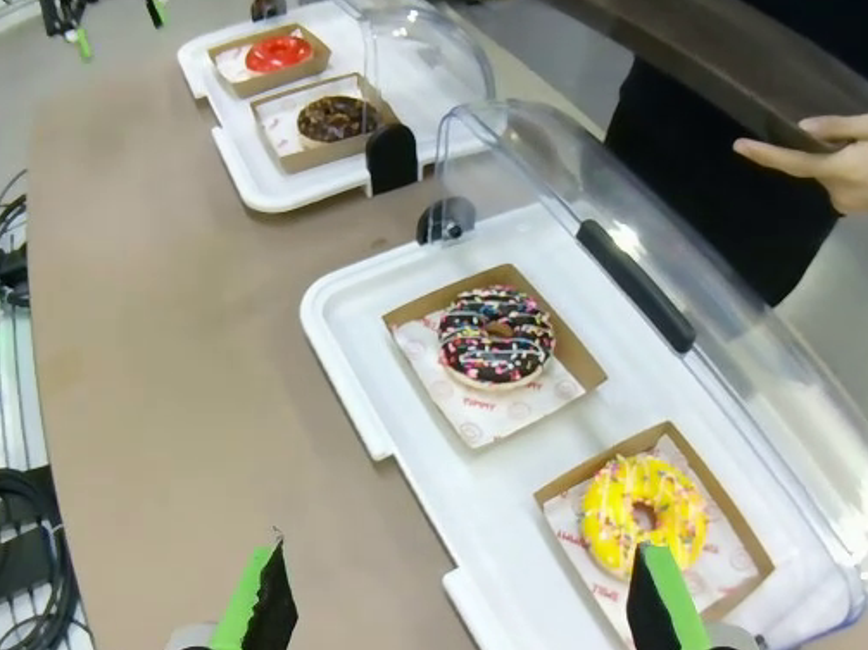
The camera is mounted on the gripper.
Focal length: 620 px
Question: After a 90-degree clockwise rotation of the image, is the sprinkled chocolate donut at pixel 494,330 positioned below or above the chocolate sprinkle donut at pixel 330,119?
Answer: Below

Question: Does nudging the yellow donut at pixel 641,485 on its left side, as the camera sees it, move it farther or closer, relative to the red-glazed donut at pixel 271,54?
Answer: Farther

Question: If this photo were flipped left-to-right, would the yellow donut at pixel 641,485 appear to the right or left of the sprinkled chocolate donut at pixel 494,330?
Answer: Left

